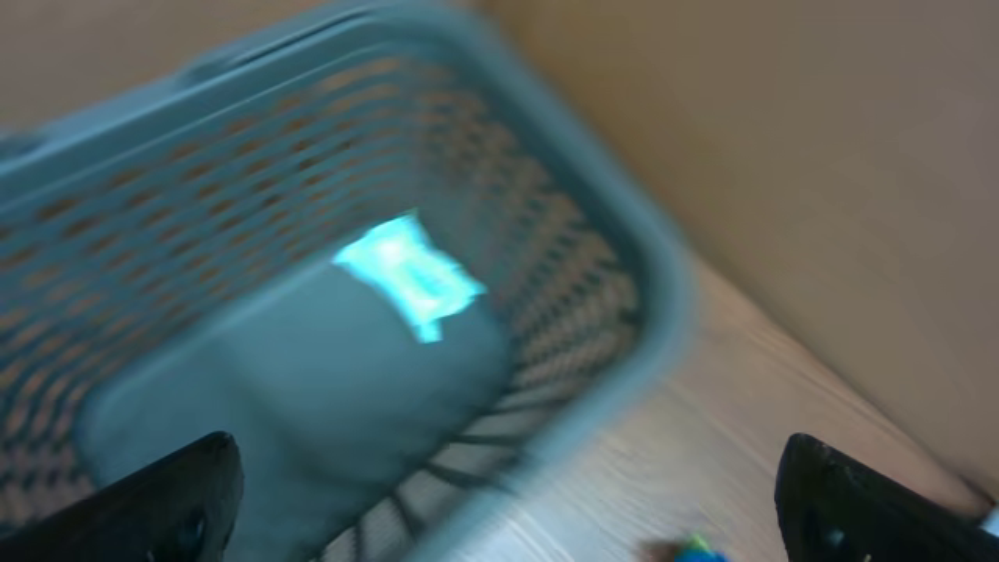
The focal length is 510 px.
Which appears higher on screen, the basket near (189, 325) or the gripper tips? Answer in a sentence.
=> The basket near (189, 325) is higher in the photo.
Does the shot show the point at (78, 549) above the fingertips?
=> No.
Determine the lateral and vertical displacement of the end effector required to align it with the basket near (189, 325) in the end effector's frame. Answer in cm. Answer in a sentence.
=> In the gripper's own frame, pointing the fingers straight at the basket near (189, 325) calls for a shift of 27.8 cm to the left and 15.9 cm down.
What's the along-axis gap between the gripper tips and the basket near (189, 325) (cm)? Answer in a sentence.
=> Counting only the direction the gripper points, the basket near (189, 325) is ahead of the jaw tips by 31.5 cm.
